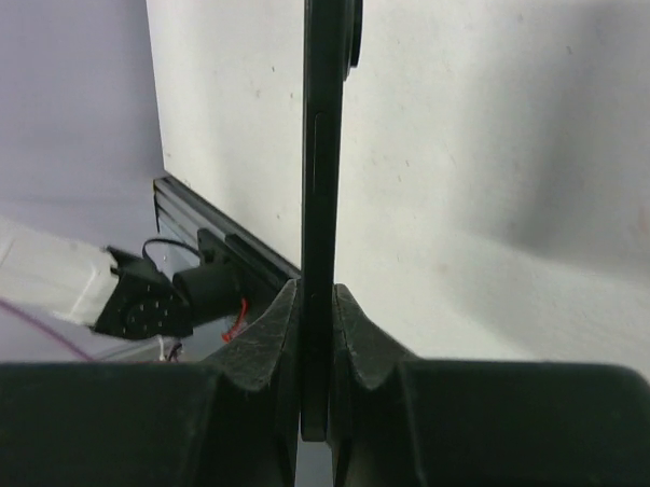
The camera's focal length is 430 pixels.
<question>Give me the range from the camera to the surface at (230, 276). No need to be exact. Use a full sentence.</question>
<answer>The estimated depth of the surface at (230, 276) from the camera is 45cm.</answer>
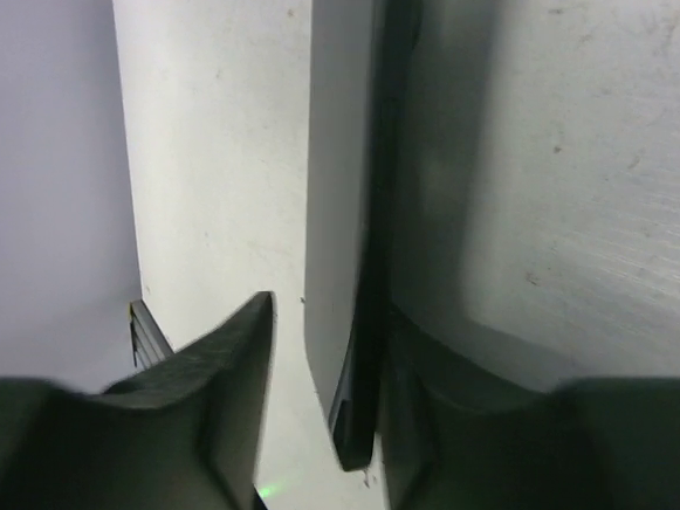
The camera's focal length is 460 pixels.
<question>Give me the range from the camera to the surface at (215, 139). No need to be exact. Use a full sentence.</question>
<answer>The estimated depth of the surface at (215, 139) from the camera is 24cm.</answer>
